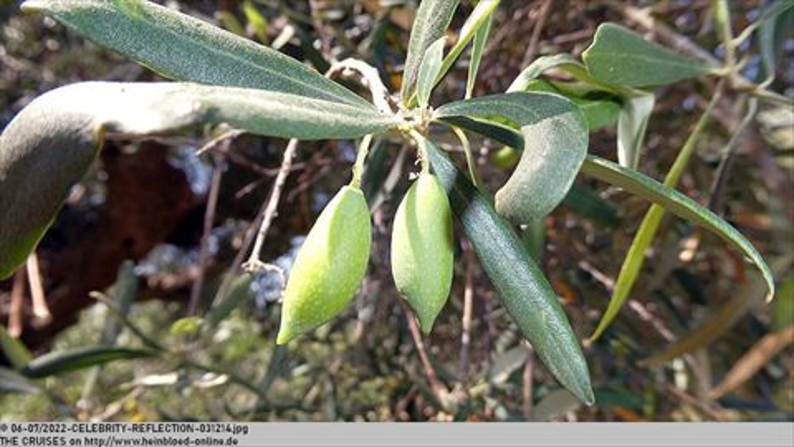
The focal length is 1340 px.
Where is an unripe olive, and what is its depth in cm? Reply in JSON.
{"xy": [328, 265], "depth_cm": 16.2}
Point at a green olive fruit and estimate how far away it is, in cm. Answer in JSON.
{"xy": [424, 249], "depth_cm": 16.5}
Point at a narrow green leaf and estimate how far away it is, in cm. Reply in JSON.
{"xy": [515, 278], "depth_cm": 17.6}
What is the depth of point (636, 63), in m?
0.226
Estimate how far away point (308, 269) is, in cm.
16.3
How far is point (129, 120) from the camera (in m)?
0.142
